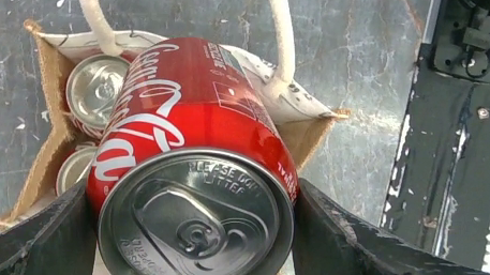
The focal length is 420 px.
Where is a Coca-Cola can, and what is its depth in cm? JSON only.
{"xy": [95, 78], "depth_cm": 29.2}
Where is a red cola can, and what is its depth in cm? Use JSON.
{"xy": [193, 174], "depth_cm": 10.7}
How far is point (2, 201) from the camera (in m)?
0.401
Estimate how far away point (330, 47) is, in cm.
42.4
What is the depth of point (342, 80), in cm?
42.4
